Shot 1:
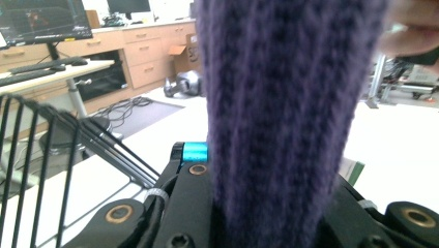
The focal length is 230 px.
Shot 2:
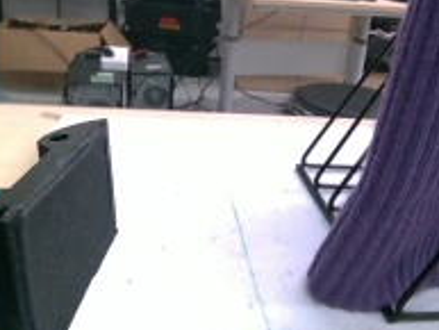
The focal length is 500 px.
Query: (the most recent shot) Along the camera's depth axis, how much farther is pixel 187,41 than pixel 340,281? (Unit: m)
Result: Around 2.65 m.
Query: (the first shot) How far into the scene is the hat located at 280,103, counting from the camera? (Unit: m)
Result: Around 0.05 m.
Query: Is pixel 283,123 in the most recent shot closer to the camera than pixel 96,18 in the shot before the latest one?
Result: Yes.
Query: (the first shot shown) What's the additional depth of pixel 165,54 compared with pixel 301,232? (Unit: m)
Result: Around 3.17 m.
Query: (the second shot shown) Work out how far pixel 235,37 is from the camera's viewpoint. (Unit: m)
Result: Around 1.86 m.
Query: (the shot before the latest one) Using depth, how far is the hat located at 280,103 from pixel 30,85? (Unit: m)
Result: Around 1.50 m.
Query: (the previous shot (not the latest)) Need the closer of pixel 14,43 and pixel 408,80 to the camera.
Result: Pixel 14,43.
